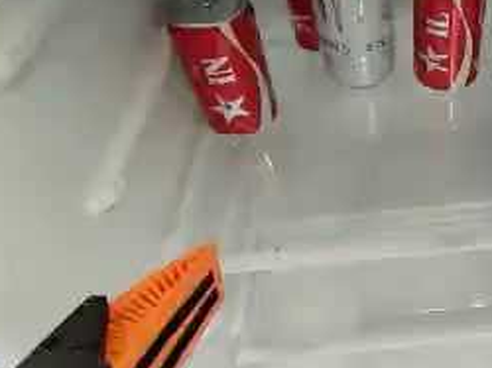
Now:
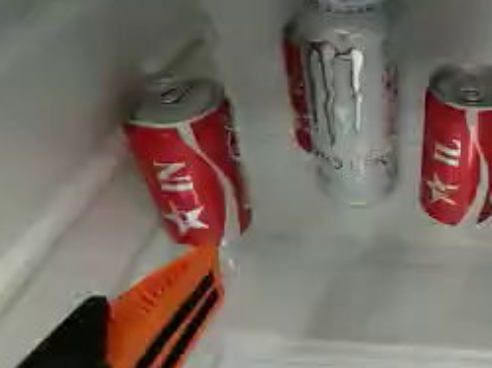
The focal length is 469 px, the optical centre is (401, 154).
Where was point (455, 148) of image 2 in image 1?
[443, 20]
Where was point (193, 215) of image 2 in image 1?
[237, 104]
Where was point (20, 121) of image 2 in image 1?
[104, 24]
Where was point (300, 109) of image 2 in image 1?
[299, 10]
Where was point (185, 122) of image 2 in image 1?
[225, 21]
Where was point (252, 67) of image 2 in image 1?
out of view
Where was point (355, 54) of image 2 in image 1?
out of view
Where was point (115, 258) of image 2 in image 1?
[179, 146]
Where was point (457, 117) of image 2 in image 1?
out of view
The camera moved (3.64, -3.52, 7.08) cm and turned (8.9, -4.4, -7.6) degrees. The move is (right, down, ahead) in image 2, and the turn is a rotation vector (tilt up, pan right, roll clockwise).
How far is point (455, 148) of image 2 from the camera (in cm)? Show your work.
In image 1: (443, 20)
Lens distortion: small
Without the rotation = (443, 20) rotated by (-8.9, 4.4, 7.6) degrees = (490, 104)
Shift in y = 104 - 148 = -44 px
Pixels from centre = 104 - 154 = -50 px
Depth = (focal length * move down - pixels from centre * move ahead) / shift = (469 * (-3.52) - (-50) * 7.08) / (-44) = (-1650.88 - (-354)) / (-44) = -1296.88 / (-44) = 29.5 cm
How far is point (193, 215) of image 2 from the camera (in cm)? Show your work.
In image 1: (237, 104)
Lens distortion: small
Without the rotation = (237, 104) rotated by (-8.9, 4.4, 7.6) degrees = (280, 159)
Shift in x = 280 - 193 = 87 px
Pixels from centre = 280 - 401 = -121 px
Depth = (focal length * move right - pixels from centre * move ahead) / shift = (469 * 3.64 - (-121) * 7.08) / 87 = (1707.16 - (-856.68)) / 87 = 2563.84 / 87 = 29.5 cm
